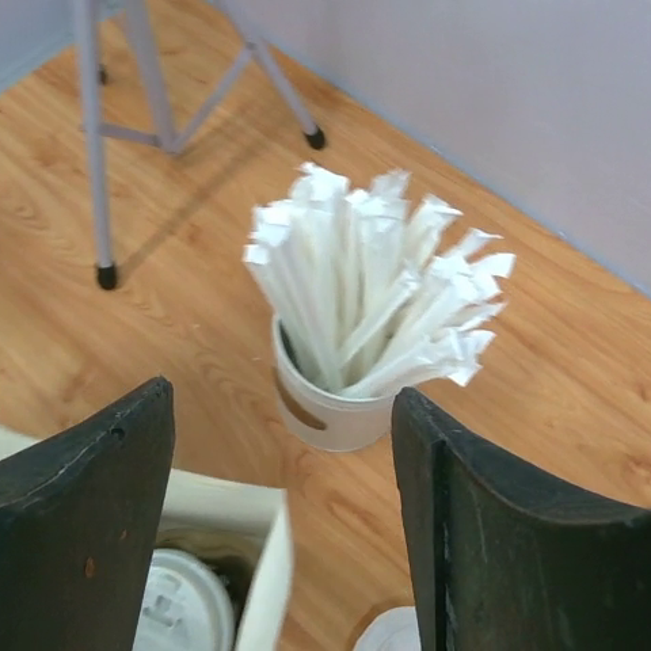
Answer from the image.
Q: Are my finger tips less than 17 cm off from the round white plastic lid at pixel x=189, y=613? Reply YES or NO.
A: NO.
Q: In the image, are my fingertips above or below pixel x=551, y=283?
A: Below.
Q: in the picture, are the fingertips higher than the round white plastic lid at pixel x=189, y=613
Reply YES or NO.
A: YES.
